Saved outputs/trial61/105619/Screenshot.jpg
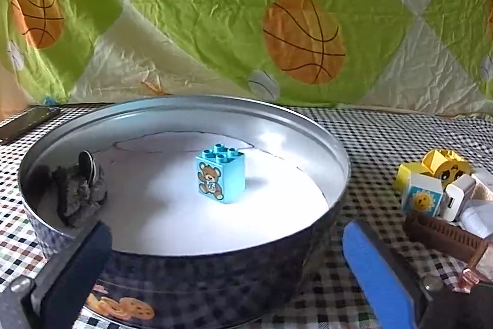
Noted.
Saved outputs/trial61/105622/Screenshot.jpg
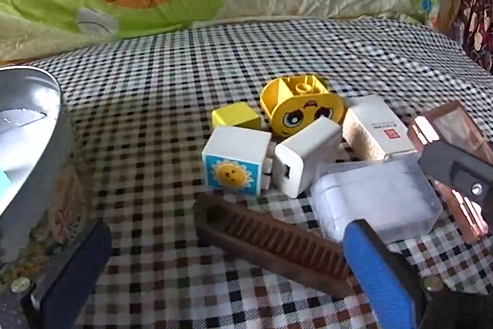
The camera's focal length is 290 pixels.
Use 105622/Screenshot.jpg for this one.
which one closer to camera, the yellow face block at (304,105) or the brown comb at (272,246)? the brown comb
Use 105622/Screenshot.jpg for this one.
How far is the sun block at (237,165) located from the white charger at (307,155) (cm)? 4.3 centimetres
